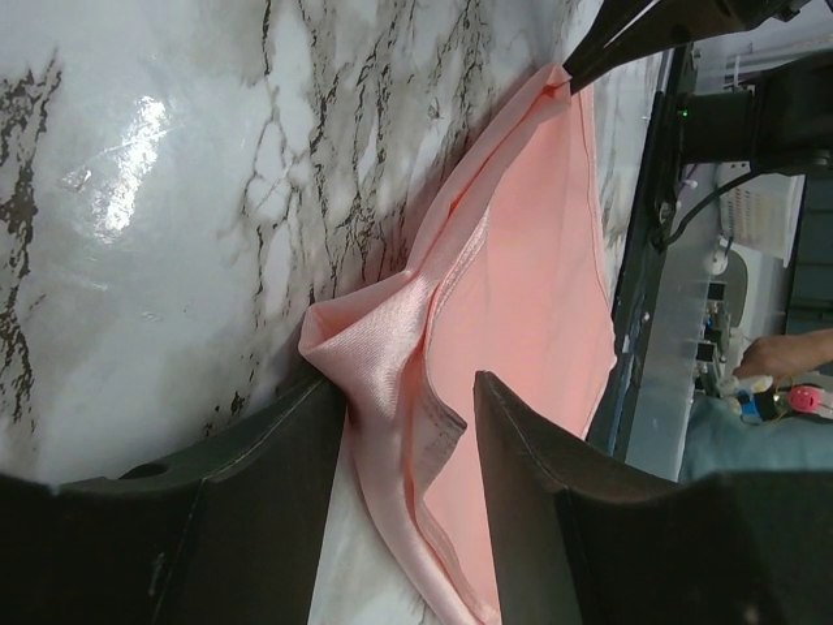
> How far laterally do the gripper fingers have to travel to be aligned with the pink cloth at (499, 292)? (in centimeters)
right 4 centimeters
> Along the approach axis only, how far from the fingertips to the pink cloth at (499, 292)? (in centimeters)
about 8 centimeters
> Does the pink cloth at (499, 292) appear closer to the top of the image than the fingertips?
yes
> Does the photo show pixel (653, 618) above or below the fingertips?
below
